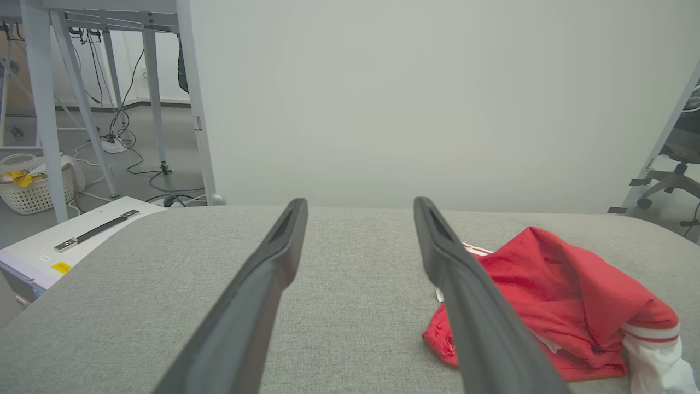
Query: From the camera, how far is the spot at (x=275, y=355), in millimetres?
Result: ~221 millimetres
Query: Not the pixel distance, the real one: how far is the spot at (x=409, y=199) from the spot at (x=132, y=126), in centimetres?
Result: ~204.5 centimetres
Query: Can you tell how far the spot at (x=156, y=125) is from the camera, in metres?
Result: ~1.209 metres
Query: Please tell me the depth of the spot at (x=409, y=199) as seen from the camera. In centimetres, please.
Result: ~68.9 centimetres
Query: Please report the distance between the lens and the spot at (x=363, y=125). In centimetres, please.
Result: ~60.4 centimetres
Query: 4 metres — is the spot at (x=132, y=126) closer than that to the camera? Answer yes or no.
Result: yes
